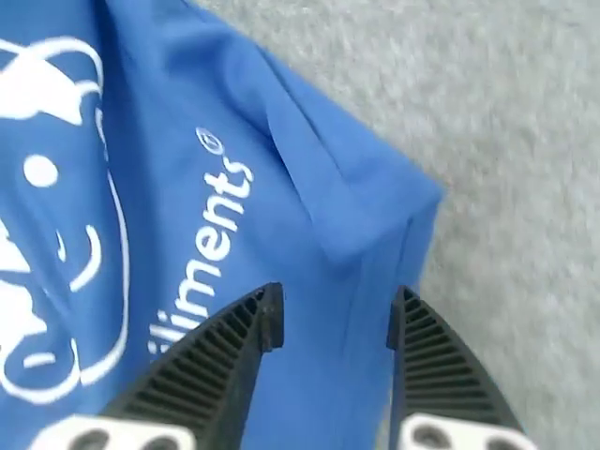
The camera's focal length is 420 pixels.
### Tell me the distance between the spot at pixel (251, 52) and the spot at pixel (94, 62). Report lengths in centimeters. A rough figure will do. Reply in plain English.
Close to 6 cm.

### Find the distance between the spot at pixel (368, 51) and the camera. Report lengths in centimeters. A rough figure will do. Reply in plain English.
About 20 cm.

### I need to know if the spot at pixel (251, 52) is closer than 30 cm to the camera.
yes

